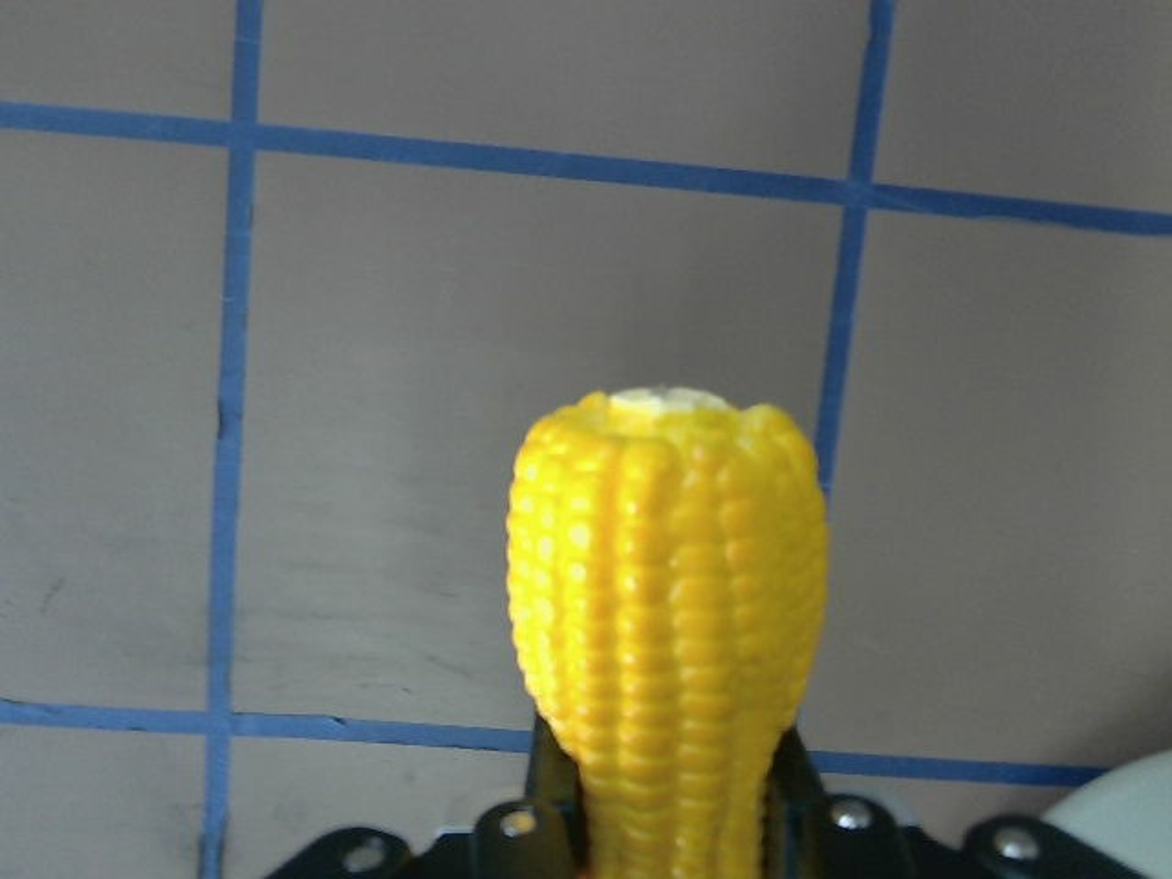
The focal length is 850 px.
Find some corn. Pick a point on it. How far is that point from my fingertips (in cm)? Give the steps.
Where the fingertips would meet: at (656, 746), depth: about 16.0 cm
Corn: at (669, 513), depth: about 12.9 cm
Forward = object depth - fingertip depth = 12.9 - 16.0 = -3.1 cm
Right of the fingertips: about 0.0 cm
Down from the fingertips: about -4.7 cm
Total distance = sqrt(forward^2 + right^2 + down^2) = sqrt((-3.1)^2 + 0.0^2 + (-4.7)^2) = 5.6 cm
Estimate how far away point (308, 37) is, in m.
0.319
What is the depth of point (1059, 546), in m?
0.359
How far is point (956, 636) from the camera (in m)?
0.363
